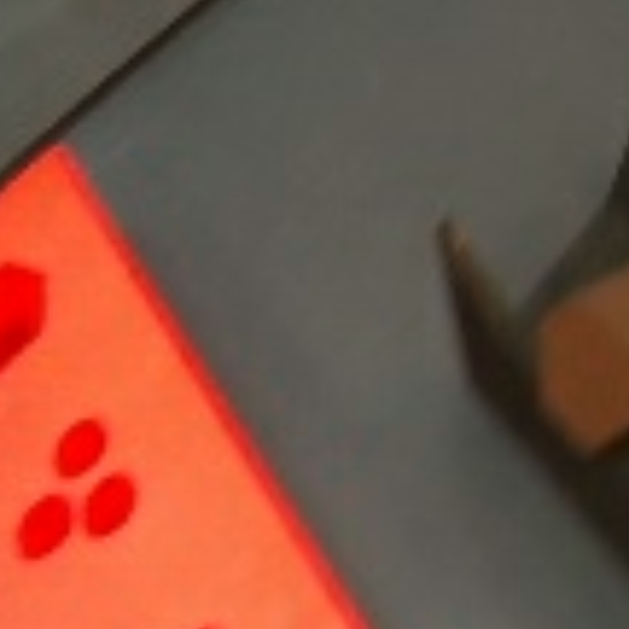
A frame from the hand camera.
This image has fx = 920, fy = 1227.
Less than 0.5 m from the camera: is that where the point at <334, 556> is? yes
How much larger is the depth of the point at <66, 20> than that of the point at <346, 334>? 0.075 m
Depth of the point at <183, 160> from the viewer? 0.415 m
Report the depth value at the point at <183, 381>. 0.307 m
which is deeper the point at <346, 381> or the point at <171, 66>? the point at <171, 66>
